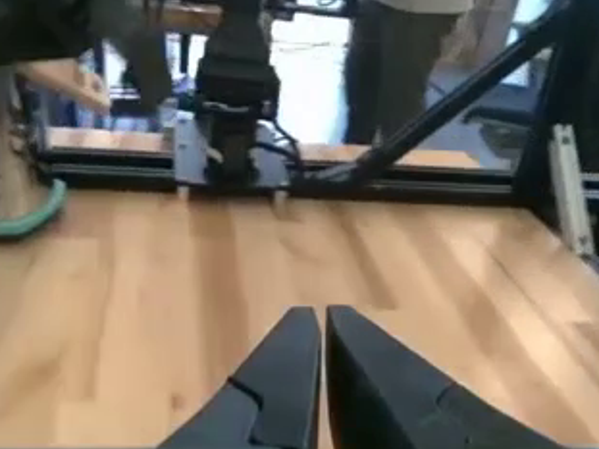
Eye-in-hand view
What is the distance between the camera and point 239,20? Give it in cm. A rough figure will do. Point 239,20 sits about 62 cm away.
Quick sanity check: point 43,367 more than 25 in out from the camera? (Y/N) N.
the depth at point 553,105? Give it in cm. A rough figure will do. 71 cm from the camera.
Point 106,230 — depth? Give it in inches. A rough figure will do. 23 in from the camera.
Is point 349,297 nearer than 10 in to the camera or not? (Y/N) N.
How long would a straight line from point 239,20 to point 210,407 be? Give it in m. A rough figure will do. ~0.59 m
